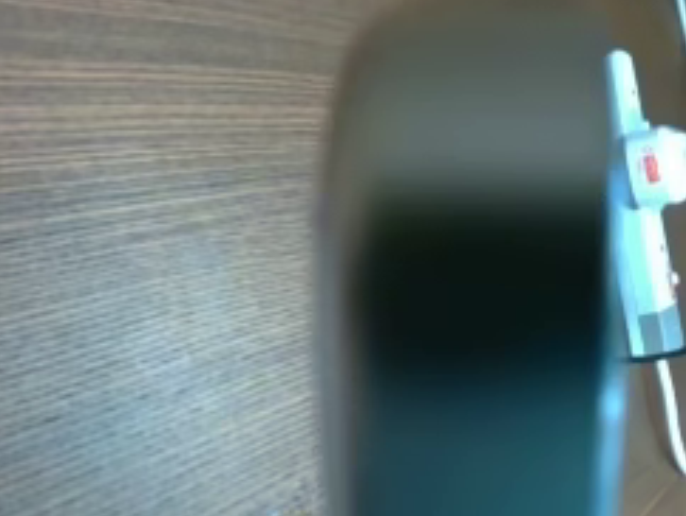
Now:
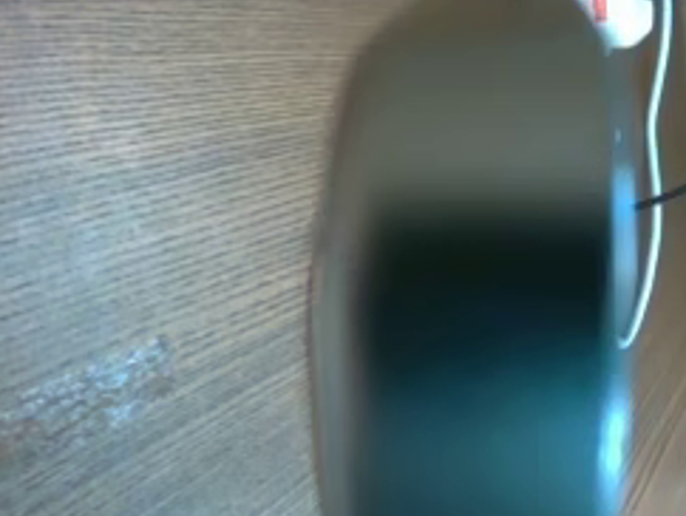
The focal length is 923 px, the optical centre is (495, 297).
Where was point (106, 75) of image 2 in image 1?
[261, 274]
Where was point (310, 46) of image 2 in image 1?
hidden
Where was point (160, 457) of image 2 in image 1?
out of view
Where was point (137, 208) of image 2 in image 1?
[285, 376]
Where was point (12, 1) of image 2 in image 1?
[198, 227]
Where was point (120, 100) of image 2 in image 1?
[271, 293]
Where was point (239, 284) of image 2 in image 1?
hidden
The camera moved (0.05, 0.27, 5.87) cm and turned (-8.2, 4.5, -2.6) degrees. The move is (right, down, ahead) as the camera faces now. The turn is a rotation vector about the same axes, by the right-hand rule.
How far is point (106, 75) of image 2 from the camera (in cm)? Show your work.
In image 1: (261, 274)
Lens distortion: small
Without the rotation = (261, 274) rotated by (8.2, -4.5, 2.6) degrees = (182, 125)
Parallax in x = 182 − 106 = 76 px
Pixels from centre = 182 − 495 = -313 px
Depth = (focal length × move right − pixels from centre × move ahead) / parallax = (923 × 0.05 − (-313) × 5.87) / 76 = (46.15 − (-1837.31)) / 76 = 1883.46 / 76 = 24.8 cm
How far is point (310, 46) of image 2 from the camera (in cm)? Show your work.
In image 1: hidden, so can't triangulate
Estimated depth ≈ 32.5 cm
